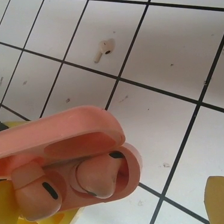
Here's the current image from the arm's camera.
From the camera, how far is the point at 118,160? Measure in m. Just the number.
0.091
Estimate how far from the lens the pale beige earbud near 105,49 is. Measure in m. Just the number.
0.298
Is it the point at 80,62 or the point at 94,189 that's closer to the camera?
point at 94,189
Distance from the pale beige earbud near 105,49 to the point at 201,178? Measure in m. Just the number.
0.184
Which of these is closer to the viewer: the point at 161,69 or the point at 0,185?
point at 0,185
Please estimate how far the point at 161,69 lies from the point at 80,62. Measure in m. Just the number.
0.118
